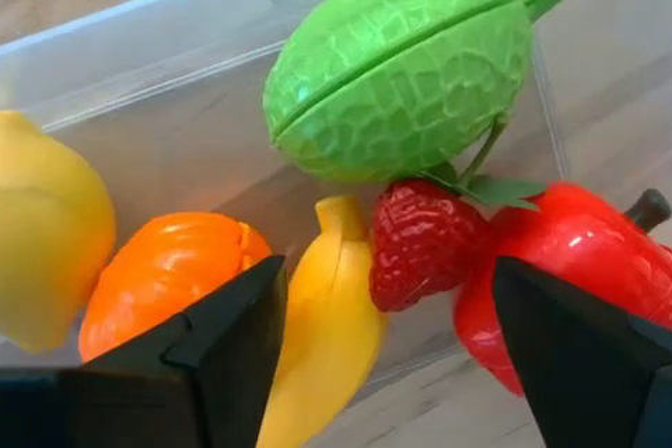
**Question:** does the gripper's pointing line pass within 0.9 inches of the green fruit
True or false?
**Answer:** False

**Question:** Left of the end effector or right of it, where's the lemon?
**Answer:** Left

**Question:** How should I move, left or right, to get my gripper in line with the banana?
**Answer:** Left

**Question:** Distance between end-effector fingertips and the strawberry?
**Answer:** Approximately 0.4 inches

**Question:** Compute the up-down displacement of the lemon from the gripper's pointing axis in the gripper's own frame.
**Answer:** Up 0.5 inches

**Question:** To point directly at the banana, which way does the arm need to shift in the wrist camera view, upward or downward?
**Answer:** Down

